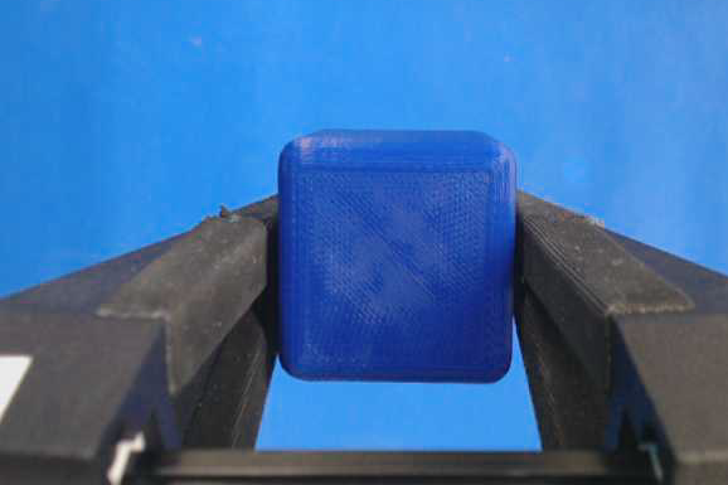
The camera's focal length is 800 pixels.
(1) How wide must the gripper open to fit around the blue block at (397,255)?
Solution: About 3.8 cm
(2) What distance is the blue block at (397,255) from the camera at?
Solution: About 13.0 cm
